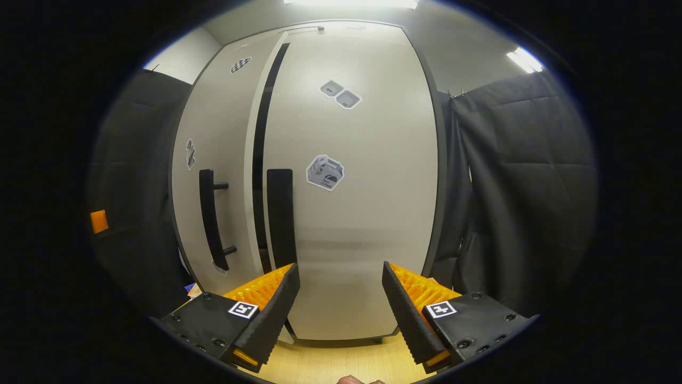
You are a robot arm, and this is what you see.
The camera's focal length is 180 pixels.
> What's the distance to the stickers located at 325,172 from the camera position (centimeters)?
20.2
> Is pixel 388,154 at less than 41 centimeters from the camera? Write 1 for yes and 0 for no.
1
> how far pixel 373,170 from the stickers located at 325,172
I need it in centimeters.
6.0
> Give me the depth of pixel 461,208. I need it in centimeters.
77.7
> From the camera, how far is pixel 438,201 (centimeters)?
22.1
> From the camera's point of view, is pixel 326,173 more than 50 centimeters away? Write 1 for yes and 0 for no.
0
